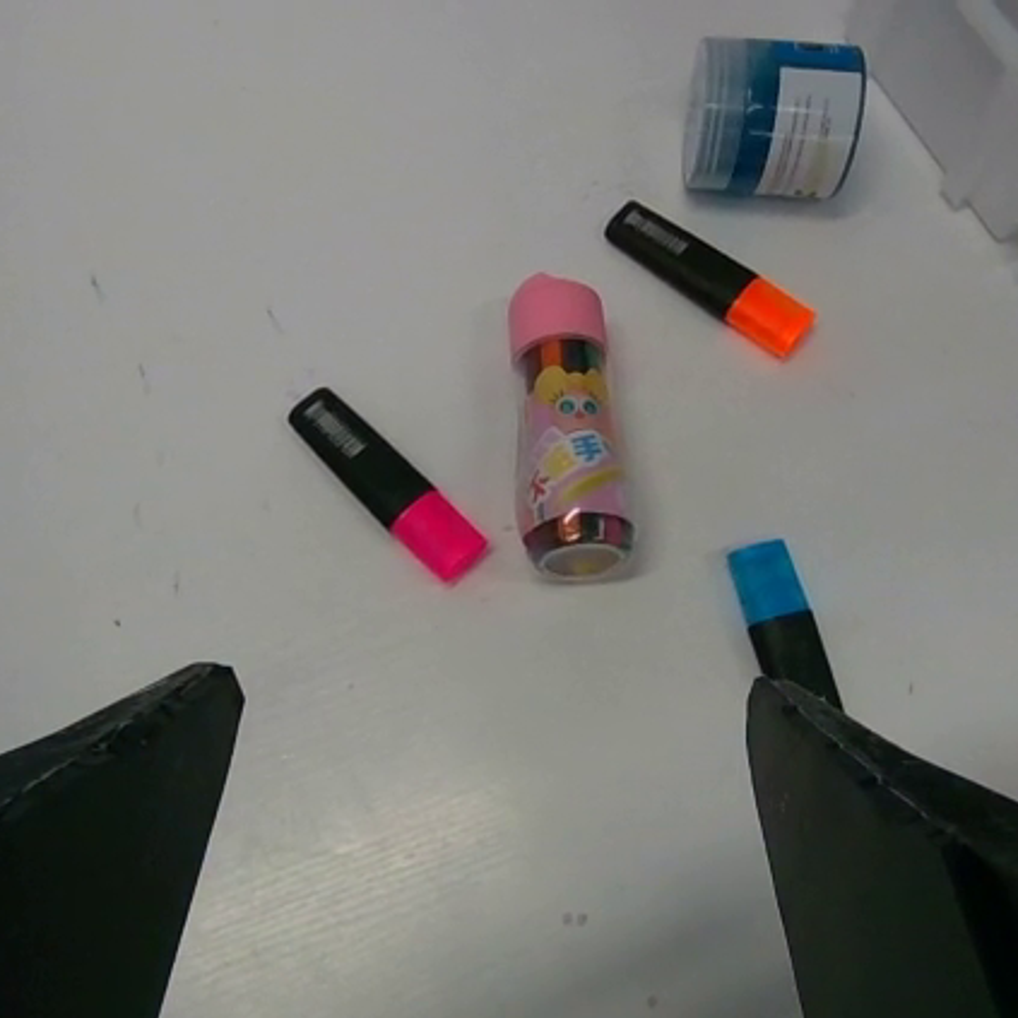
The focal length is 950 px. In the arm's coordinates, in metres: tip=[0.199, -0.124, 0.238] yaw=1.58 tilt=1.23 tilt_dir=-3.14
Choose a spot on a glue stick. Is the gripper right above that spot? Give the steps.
Glue stick: pixel (566, 458)
Spot straight below the gripper: (499, 832)
Gap right in the image ~ 0.024 m
Gap up in the image ~ 0.137 m
Image right, in the arm's axes = (cos(yaw), sin(yaw)) = (cos(1.58), sin(1.58)) = (-0.009, 1.000)
Image up, in the arm's axes = (-sin(yaw), cos(yaw)) = (-1.000, -0.009)
Move = gap right * image right + gap up * image up = 0.024 * (-0.009, 1.000) + 0.137 * (-1.000, -0.009) = (-0.137, 0.023) m
Target = tip + move = (0.199, -0.124) + (-0.137, 0.023) = (0.062, -0.101) m
Distance to move = sqrt((-0.137)**2 + 0.023**2) = 0.139 m
Lined up (within 0.02 m)? 0.139 >= 0.02, so no
